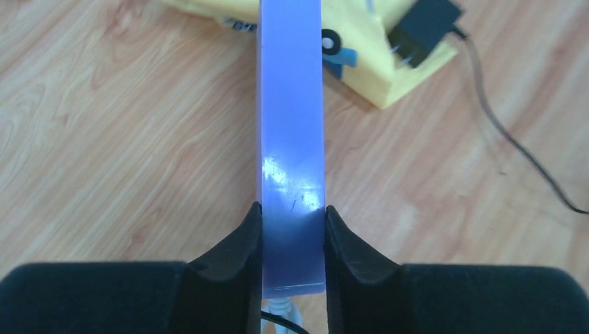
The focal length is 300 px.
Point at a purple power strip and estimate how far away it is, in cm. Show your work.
Pixel: (291, 153)
Opposite edges: (257, 149), (323, 148)
Size in the image = √((323 - 257)² + (149 - 148)²) = 66 px
Physical size ≈ 3.1 cm
Depth = focal length × physical size / size in the image = 300 × 3.1 / 66 = 14.1 cm
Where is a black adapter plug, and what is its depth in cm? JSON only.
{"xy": [426, 24], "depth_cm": 22.0}
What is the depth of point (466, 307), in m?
0.031
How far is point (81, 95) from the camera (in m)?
0.208
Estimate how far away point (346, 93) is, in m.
0.233
